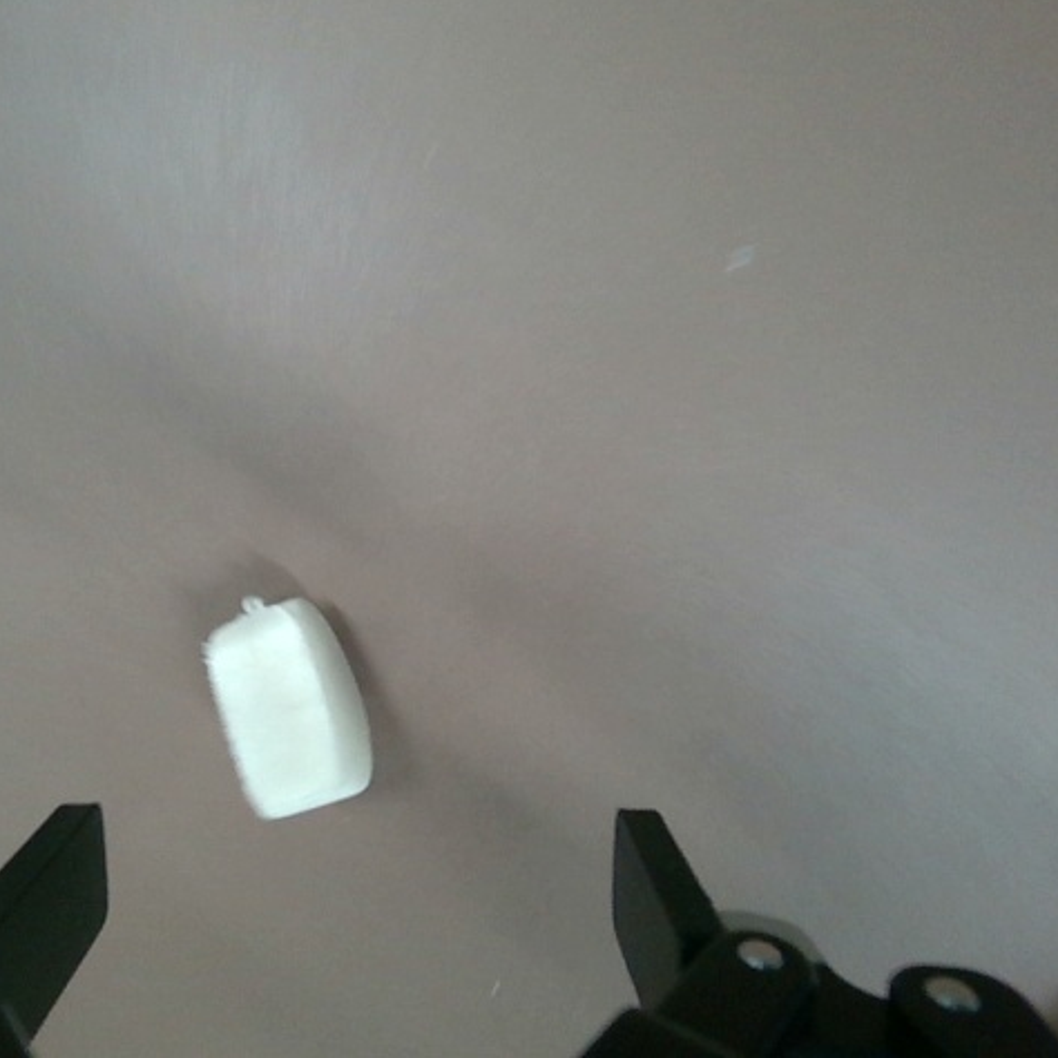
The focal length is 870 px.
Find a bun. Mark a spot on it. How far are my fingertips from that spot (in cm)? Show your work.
Where the fingertips would meet: at (358, 859), depth ≈ 16.4 cm
Bun: at (289, 710), depth ≈ 26.0 cm
Forward = object depth − fingertip depth = 26.0 − 16.4 = 9.6 cm
Right of the fingertips ≈ -2.7 cm
Down from the fingertips ≈ -0.8 cm
Straight-line distance = √(forward² + right² + down²) = √(9.6² + (-2.7)² + (-0.8)²) = 10.0 cm
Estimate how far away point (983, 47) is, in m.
0.251
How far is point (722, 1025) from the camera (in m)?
0.090
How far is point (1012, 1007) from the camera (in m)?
0.094
